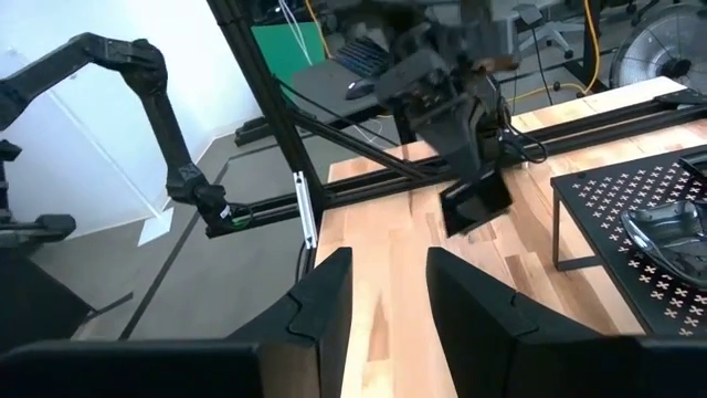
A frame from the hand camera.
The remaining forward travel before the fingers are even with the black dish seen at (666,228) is 17 centimeters.
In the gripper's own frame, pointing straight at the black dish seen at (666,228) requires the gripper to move down.
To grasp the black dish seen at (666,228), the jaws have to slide right.
